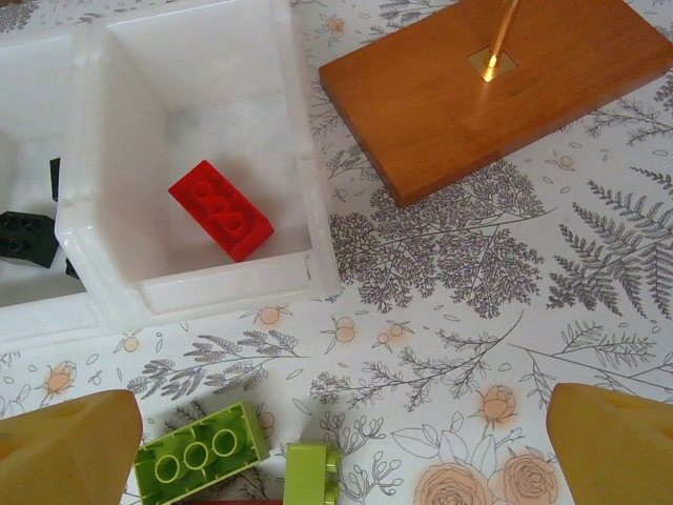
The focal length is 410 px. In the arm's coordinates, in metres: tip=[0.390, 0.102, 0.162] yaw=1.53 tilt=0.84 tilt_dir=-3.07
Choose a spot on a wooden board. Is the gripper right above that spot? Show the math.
Wooden board: pixel (494, 95)
Spot straight below the gripper: (374, 416)
Gap right in the picture ≈ 0.090 m
Gap up in the picture ≈ 0.196 m
Picture right, in the arm's axes = (cos(yaw), sin(yaw)) = (cos(1.53), sin(1.53)) = (0.041, 0.999)
Picture up, in the arm's axes = (-sin(yaw), cos(yaw)) = (-0.999, 0.041)
Move = gap right · picture right + gap up · picture up = 0.090 · (0.041, 0.999) + 0.196 · (-0.999, 0.041) = (-0.192, 0.098) m
Goal = tip + move = (0.390, 0.102) + (-0.192, 0.098) = (0.198, 0.200) m
Length of the move = √((-0.192)² + 0.098²) = 0.216 m
Lined up (within 0.02 m)? 0.216 ≥ 0.02, so no
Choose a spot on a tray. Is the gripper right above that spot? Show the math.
Tray: pixel (305, 189)
Spot straight below the gripper: (374, 416)
Gap right in the picture ≈ -0.024 m
Gap up in the picture ≈ 0.100 m
Picture right, in the arm's axes = (cos(yaw), sin(yaw)) = (cos(1.53), sin(1.53)) = (0.041, 0.999)
Picture up, in the arm's axes = (-sin(yaw), cos(yaw)) = (-0.999, 0.041)
Move = gap right · picture right + gap up · picture up = -0.024 · (0.041, 0.999) + 0.100 · (-0.999, 0.041) = (-0.101, -0.020) m
Goal = tip + move = (0.390, 0.102) + (-0.101, -0.020) = (0.289, 0.082) m
Length of the move = √((-0.101)² + (-0.020)²) = 0.103 m
Lined up (within 0.02 m)? 0.103 ≥ 0.02, so no
